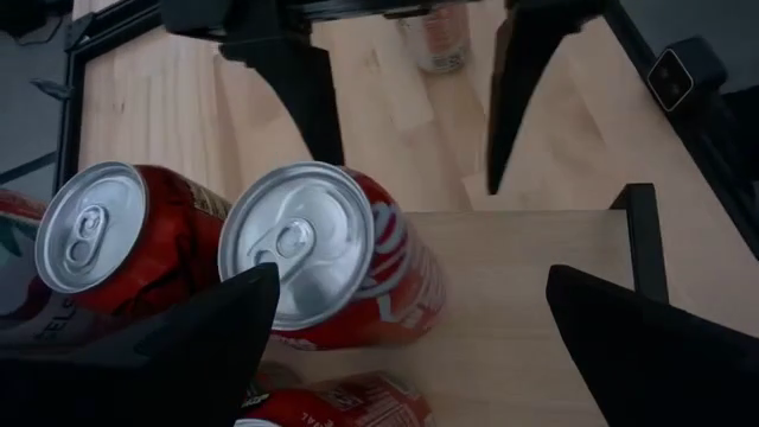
Along the tool axis, the silver can seen at [435, 31] sits beyond the tool tip by 12.6 inches.
The fingertips would come level with the red Coca-Cola can seen at [125, 250] after a forward move of 1.2 inches.
The alignment correction needed for the silver can seen at [435, 31] in the end effector's frame is 1.6 inches to the right and 3.9 inches up.
The side offset from the fingertips to the red Coca-Cola can seen at [125, 250] works out to 4.1 inches to the left.
